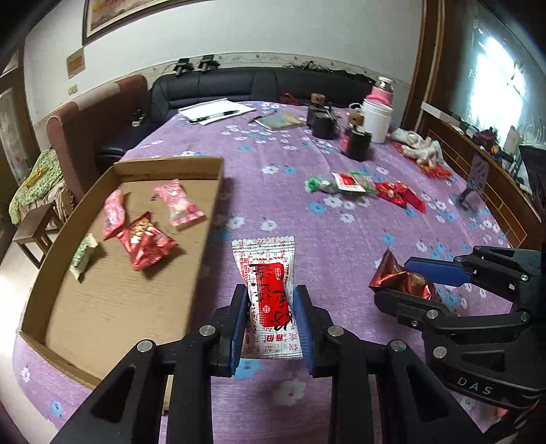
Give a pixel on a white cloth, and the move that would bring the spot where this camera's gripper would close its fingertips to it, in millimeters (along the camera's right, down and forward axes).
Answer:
(419, 150), offset (392, -256, 282)

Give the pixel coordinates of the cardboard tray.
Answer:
(207, 218)

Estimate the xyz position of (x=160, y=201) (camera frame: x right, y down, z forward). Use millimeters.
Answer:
(-151, -47, 261)

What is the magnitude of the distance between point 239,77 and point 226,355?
160.0 centimetres

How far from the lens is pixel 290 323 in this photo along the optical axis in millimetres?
109

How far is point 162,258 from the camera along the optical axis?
20.2 centimetres

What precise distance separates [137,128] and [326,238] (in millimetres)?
1533

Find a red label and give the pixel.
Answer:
[268,283]

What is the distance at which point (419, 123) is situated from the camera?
3.696ft

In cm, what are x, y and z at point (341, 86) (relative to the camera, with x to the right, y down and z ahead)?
(54.0, -111.5, 121.6)

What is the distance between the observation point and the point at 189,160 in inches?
10.96

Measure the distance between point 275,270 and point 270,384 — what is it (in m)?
0.096

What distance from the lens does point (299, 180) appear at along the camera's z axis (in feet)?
1.032

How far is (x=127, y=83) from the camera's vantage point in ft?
3.254

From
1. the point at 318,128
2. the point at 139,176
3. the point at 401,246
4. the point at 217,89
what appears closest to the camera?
the point at 401,246

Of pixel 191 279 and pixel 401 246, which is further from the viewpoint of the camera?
pixel 401 246

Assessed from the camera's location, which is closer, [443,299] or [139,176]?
[443,299]

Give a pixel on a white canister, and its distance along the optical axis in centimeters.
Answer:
[375, 117], 42.2 centimeters

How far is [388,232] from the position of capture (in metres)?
0.254

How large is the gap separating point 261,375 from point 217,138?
1.416ft

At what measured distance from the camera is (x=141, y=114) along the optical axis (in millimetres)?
1191

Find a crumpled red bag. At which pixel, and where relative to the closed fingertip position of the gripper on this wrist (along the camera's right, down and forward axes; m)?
[399, 276], offset (0.087, -0.007, -0.011)
